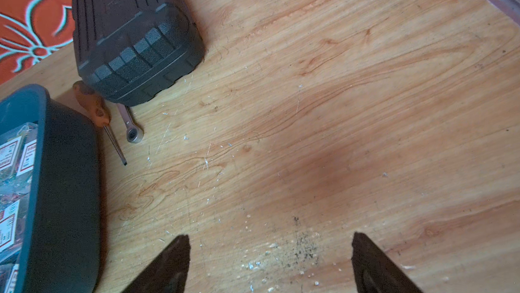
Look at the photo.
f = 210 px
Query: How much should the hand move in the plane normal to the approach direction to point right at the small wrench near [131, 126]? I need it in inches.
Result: 7.1 inches to the left, 1.1 inches down
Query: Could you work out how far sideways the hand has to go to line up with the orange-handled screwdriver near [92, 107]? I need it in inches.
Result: 9.7 inches to the left
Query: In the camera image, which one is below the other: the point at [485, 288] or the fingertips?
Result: the point at [485, 288]
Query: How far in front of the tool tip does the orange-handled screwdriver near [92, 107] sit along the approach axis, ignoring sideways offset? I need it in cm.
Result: 19.8 centimeters
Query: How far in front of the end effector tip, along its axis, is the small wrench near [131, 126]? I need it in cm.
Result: 17.1 centimeters
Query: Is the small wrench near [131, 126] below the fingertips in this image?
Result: no
